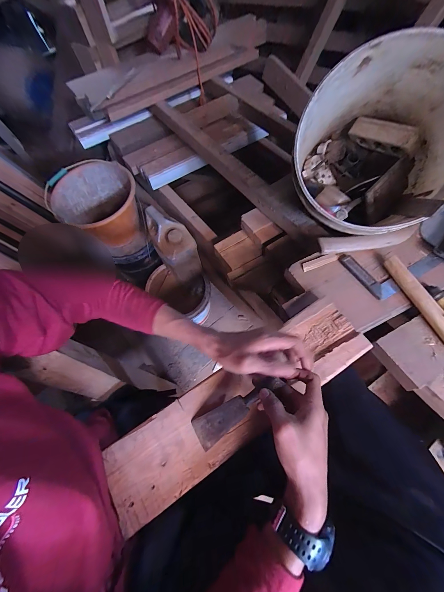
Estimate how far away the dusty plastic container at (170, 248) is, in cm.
86.9
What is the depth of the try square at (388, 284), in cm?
51.0
